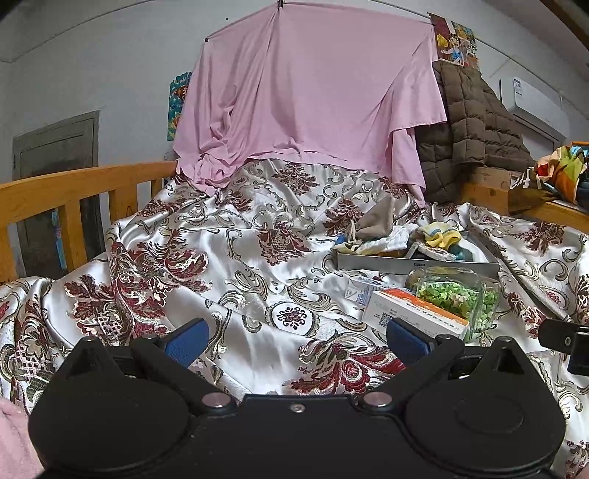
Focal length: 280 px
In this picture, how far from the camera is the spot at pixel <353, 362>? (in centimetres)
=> Roughly 22.0 cm.
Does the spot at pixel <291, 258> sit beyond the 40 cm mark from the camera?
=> Yes.
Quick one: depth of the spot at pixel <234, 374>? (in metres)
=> Roughly 0.241 m.
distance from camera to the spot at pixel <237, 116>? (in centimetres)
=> Roughly 115.0 cm.
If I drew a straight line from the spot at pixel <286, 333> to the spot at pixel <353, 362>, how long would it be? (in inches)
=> Roughly 3.2 in.
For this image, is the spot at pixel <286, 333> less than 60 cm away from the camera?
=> Yes.
